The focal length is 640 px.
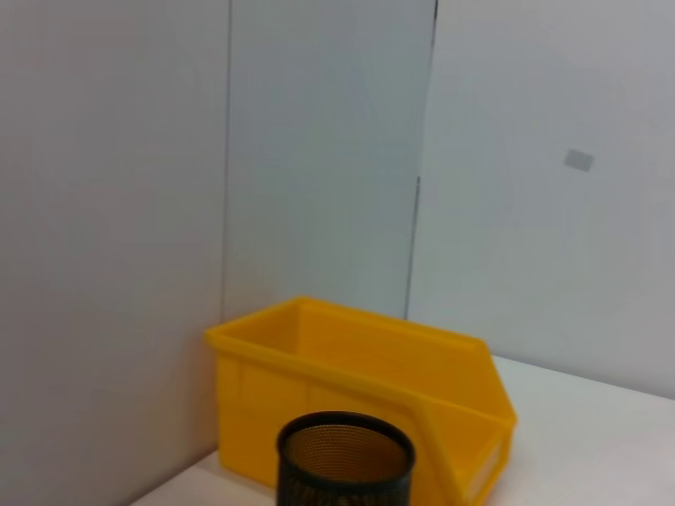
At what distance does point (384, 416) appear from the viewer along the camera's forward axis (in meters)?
0.435

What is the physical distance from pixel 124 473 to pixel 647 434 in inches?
19.85

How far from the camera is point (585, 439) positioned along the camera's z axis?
0.638 meters

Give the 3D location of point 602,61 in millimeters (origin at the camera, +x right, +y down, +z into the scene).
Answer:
(314, -225, 749)

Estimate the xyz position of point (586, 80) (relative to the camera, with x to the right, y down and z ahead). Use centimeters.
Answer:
(29.9, -20.5, 75.9)

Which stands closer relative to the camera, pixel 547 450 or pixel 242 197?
pixel 242 197

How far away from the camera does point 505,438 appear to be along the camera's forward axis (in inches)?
20.12

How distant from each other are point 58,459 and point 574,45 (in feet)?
2.250

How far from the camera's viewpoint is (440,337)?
54.0cm

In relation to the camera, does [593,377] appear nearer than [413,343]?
No

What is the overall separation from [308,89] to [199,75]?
14.9 cm

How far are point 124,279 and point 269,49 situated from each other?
0.759ft

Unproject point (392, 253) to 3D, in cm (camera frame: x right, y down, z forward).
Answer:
(8.1, -0.3, 84.0)

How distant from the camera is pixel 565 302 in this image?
0.806 meters

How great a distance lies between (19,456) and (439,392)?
322 millimetres

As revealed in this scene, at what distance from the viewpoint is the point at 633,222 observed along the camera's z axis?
760 mm

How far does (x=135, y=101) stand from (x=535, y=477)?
445mm

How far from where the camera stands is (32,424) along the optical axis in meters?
0.398

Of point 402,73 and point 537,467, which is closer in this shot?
point 537,467

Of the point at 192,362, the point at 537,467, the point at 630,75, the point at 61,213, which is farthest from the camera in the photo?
the point at 630,75

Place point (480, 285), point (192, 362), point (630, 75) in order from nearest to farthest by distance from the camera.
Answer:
point (192, 362) → point (630, 75) → point (480, 285)

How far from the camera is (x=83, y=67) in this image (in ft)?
1.272

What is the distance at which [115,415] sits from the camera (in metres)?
0.457
